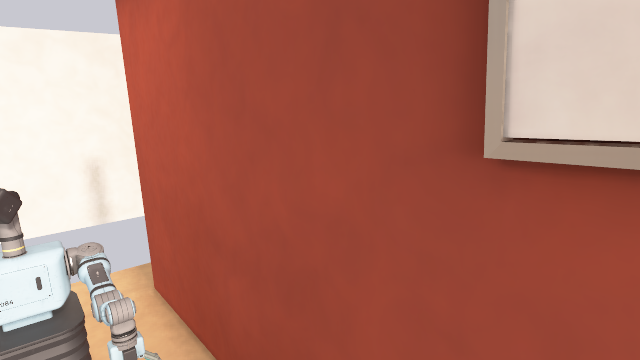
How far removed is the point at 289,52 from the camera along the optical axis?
1.591m

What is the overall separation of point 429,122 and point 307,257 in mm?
877

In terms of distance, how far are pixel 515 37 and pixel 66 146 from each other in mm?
7106

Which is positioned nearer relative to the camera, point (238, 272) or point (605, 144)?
point (605, 144)

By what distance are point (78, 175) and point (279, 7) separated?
6.229 meters

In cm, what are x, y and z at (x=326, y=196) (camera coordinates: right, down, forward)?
(2.6, 6.6, 154.3)

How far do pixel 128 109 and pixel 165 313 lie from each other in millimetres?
4468

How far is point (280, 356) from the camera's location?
207.5 cm

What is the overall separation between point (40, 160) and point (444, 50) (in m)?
6.940

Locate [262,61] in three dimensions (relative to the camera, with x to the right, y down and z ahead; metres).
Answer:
(-0.263, -0.542, 1.764)

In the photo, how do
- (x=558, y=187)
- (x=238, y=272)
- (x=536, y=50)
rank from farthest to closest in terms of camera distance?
(x=238, y=272)
(x=558, y=187)
(x=536, y=50)

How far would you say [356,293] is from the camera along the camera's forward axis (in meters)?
1.489

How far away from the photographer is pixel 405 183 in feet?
3.986

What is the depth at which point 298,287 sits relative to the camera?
181.9 cm

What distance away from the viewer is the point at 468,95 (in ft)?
3.296

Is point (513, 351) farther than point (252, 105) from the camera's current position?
No

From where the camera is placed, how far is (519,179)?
0.935m

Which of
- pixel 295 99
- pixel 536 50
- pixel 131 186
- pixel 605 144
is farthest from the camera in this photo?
pixel 131 186

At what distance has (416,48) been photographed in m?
1.107

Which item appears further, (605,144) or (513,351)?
(513,351)

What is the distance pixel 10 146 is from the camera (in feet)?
19.182

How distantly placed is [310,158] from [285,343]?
1038mm

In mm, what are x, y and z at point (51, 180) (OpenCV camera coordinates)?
(-4327, 8, 6217)
